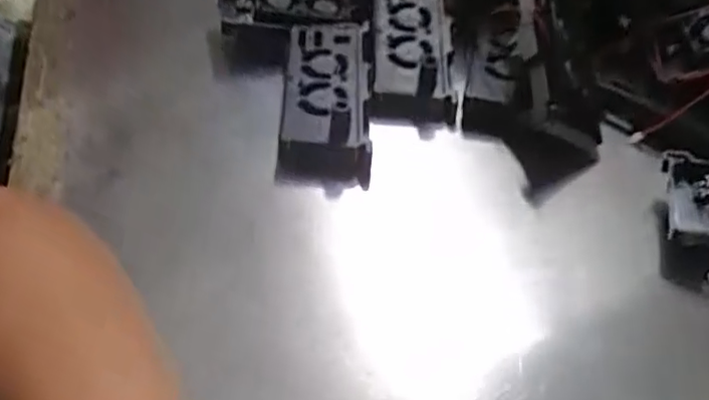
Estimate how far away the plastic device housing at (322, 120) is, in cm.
52.3
